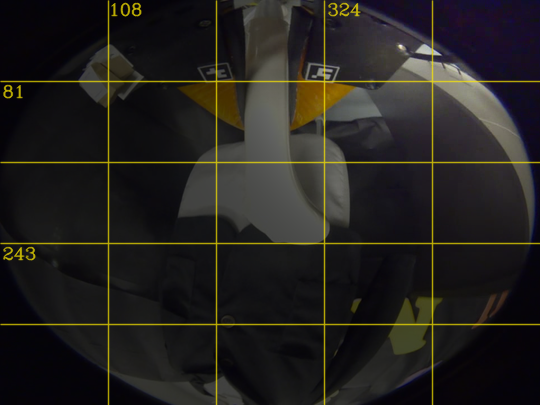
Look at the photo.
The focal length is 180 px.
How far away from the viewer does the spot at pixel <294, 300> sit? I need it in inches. It's about 7.9 in away.
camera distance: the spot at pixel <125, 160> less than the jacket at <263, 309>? no
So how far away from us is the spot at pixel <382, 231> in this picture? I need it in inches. The spot at pixel <382, 231> sits about 22.7 in away.
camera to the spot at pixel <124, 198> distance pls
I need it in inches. The camera is 17.3 in from the spot at pixel <124, 198>.
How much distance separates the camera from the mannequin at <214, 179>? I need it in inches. Looks like 12.8 in.
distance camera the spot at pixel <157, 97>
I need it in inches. Maybe 20.4 in.
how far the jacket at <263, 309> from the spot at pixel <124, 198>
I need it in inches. My estimate is 21.4 in.
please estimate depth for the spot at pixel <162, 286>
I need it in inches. That's 11.3 in.
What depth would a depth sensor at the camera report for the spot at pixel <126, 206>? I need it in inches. Looks like 17.3 in.
